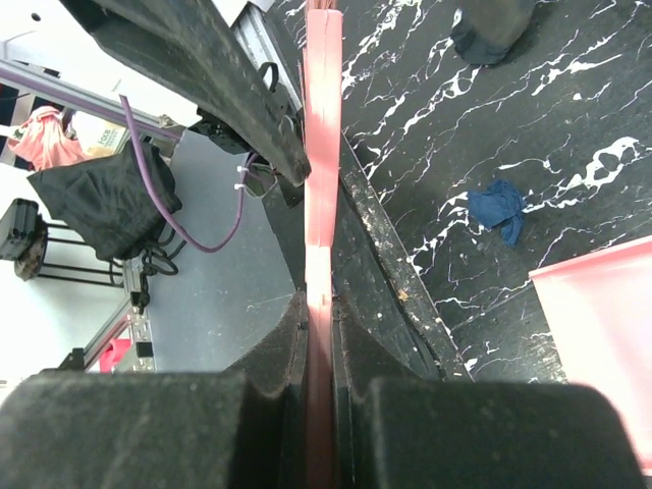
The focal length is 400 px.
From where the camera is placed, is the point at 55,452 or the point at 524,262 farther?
the point at 524,262

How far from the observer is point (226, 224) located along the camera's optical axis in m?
0.636

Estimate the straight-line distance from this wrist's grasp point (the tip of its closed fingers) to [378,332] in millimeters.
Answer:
280

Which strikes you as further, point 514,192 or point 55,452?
point 514,192

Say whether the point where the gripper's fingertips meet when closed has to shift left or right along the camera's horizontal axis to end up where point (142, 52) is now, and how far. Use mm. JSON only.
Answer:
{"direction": "left", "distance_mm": 51}

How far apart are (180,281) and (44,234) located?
73.60 inches

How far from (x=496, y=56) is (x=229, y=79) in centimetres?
36.7

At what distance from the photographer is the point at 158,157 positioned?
76.9 cm

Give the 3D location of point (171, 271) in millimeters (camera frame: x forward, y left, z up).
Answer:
(729, 284, -42)

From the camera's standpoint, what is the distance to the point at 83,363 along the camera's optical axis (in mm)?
924

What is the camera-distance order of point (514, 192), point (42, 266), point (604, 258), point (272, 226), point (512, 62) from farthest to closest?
1. point (42, 266)
2. point (272, 226)
3. point (512, 62)
4. point (514, 192)
5. point (604, 258)

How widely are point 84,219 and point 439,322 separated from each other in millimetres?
676

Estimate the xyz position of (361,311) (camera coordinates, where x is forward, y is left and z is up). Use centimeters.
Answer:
(43.5, -3.8, -6.8)

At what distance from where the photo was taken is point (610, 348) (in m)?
0.280

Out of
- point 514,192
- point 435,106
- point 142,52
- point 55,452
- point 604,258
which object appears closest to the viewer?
point 55,452

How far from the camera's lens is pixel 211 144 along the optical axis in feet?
2.324

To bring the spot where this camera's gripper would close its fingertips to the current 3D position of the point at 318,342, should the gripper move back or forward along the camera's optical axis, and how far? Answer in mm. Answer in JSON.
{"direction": "back", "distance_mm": 51}

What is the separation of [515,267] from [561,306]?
4.6cm

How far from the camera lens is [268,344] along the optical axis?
0.093m

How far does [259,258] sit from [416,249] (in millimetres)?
249

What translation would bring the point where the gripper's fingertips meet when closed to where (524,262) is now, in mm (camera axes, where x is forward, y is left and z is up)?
(180, -165, 8)

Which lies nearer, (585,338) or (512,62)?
(585,338)

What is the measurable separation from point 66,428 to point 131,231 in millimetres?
772

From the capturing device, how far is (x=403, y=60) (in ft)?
1.466

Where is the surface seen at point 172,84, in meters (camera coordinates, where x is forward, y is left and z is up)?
(0.111, 0.043, 0.046)

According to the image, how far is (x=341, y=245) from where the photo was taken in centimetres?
47.0

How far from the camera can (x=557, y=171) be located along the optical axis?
323mm
